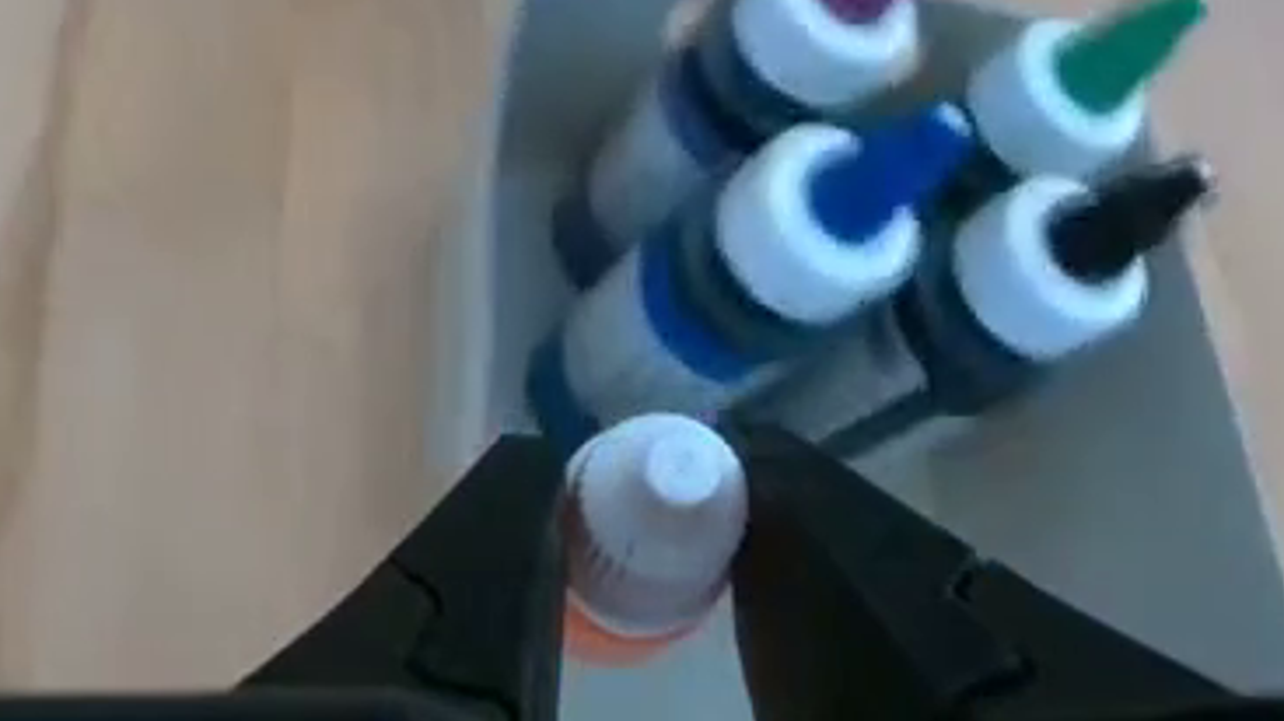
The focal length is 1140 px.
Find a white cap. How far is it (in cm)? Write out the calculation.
Position in the image: (655, 484)
Endpoints: (654, 414), (654, 645)
Apparent span = 645 - 414 = 231 px
Physical span ≈ 2.0 cm
Depth = focal length × physical span / apparent span = 1140 × 2.0 / 231 = 9.9 cm
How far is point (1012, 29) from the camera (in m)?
0.232
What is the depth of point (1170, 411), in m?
0.219
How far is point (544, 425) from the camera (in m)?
0.237
